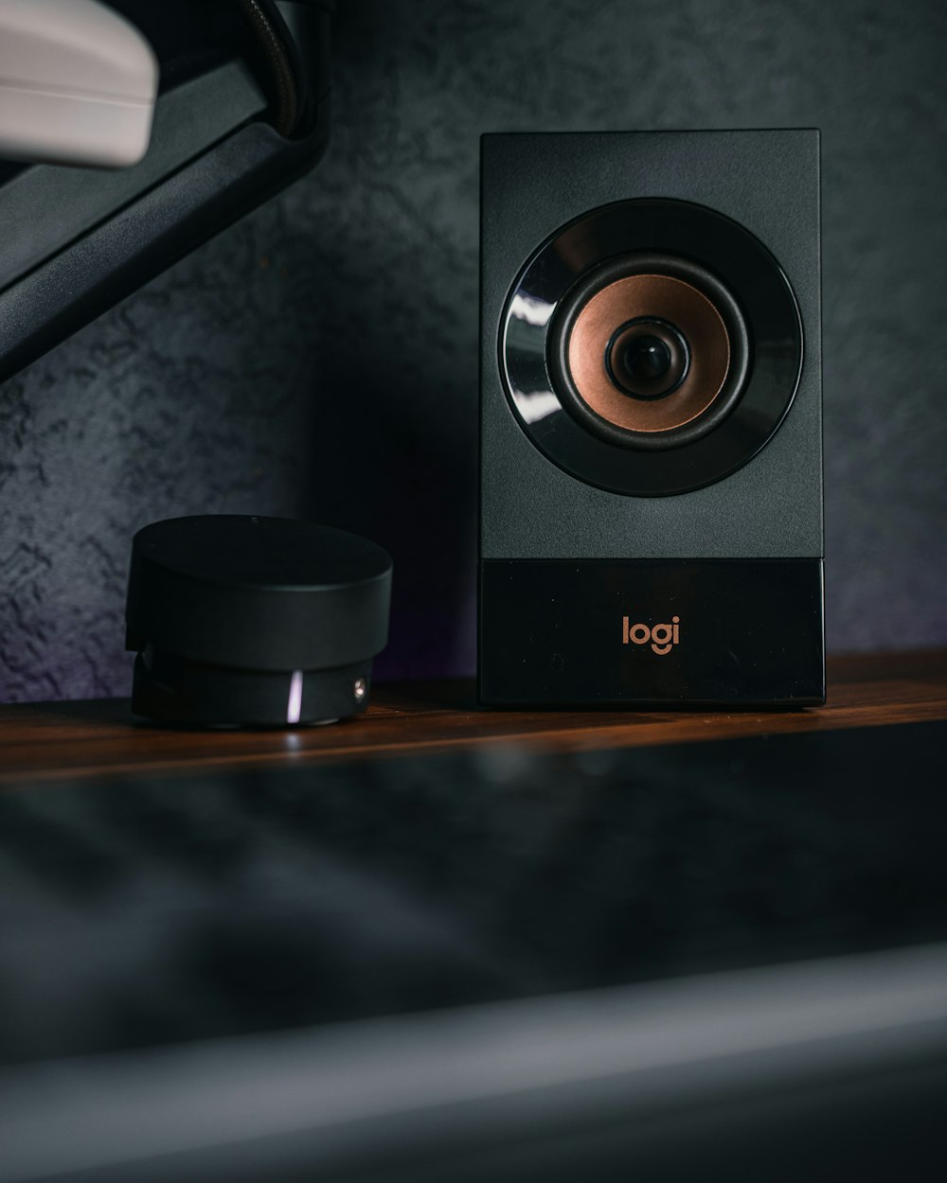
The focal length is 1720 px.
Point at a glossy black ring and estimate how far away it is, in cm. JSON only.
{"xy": [652, 239], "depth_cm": 49.0}
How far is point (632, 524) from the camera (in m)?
0.487
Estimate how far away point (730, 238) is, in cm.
48.9
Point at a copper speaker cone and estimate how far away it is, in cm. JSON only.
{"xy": [657, 308], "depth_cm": 49.7}
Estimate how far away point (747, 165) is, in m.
0.489
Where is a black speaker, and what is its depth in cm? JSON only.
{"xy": [649, 419], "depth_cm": 49.6}
